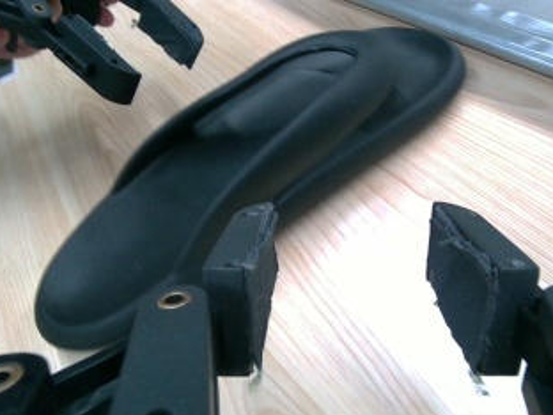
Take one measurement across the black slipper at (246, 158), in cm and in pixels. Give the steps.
Actual span ≈ 27.8 cm
Edges: (36, 305), (427, 33)
Span in the image = √((427 - 36)² + (305 - 33)²) = 476 px
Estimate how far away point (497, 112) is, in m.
0.231
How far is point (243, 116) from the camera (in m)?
0.219
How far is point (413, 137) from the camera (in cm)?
23.4
